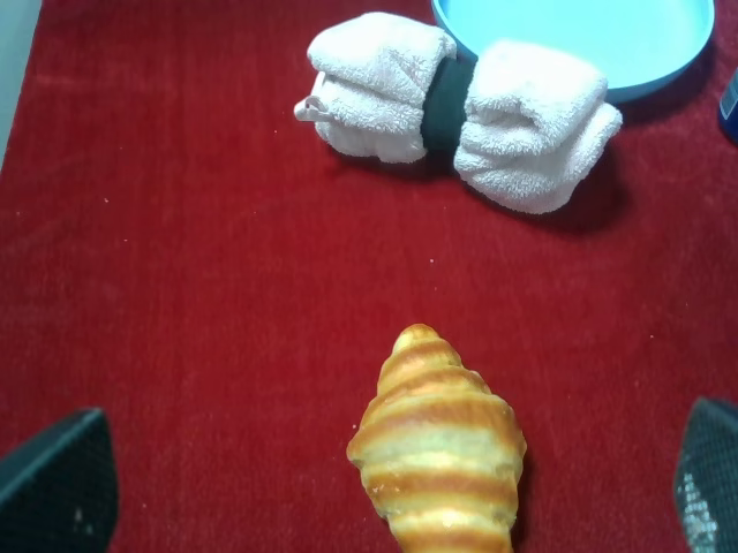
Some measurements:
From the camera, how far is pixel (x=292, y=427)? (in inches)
About 14.9 inches.
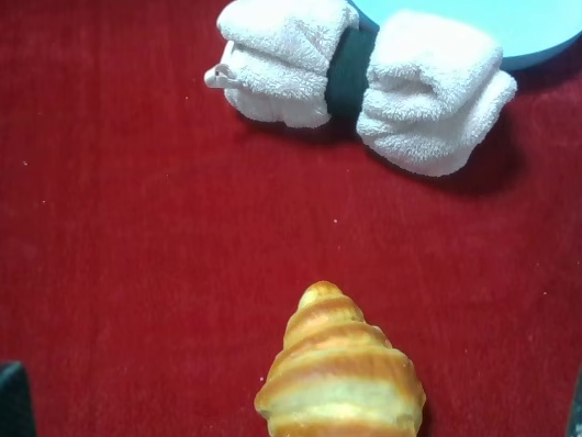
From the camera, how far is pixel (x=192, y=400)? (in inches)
About 14.6 inches.
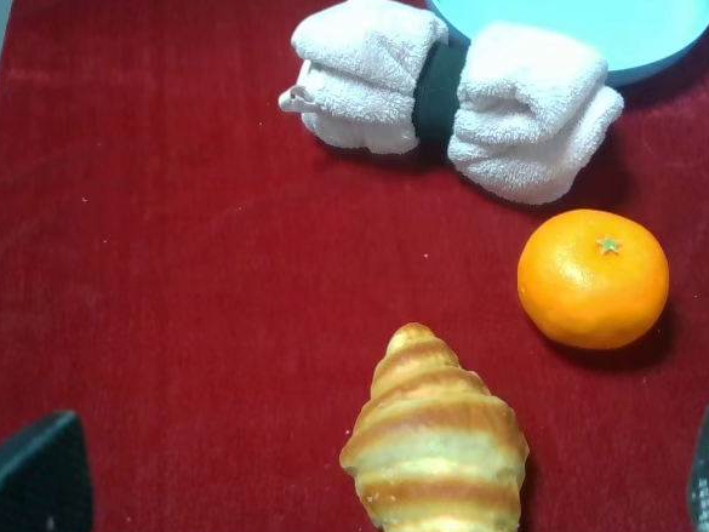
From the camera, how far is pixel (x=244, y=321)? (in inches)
About 16.3 inches.
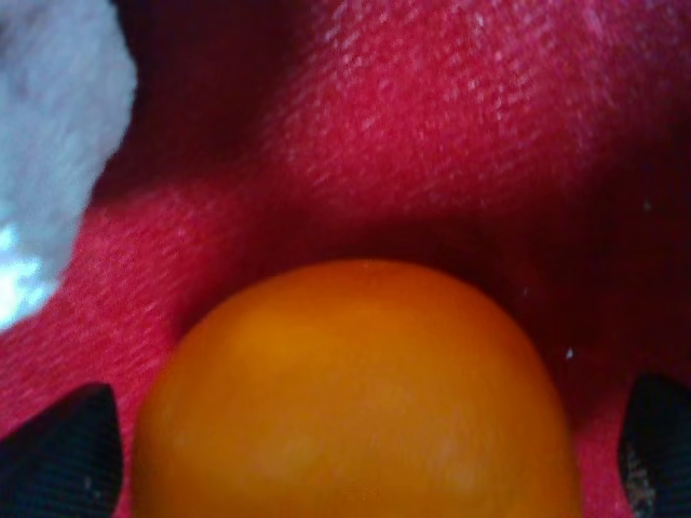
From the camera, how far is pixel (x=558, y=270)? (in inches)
About 5.2 inches.
